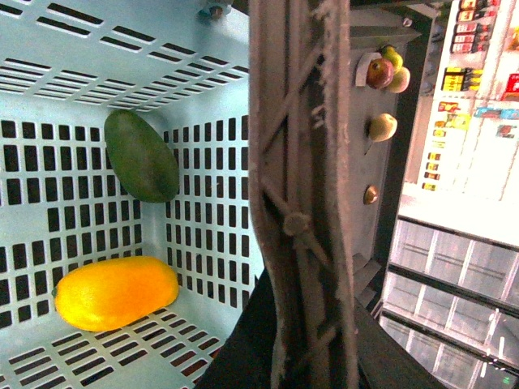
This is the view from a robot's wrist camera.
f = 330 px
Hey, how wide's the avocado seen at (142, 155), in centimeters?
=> 5.6 cm
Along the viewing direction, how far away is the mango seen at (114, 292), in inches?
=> 11.7 in
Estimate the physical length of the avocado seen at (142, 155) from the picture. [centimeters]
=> 9.8 cm
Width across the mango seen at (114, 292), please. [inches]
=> 2.5 in
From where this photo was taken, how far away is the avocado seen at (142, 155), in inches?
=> 12.0 in
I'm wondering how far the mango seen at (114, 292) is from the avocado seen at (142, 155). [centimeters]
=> 13.1 cm
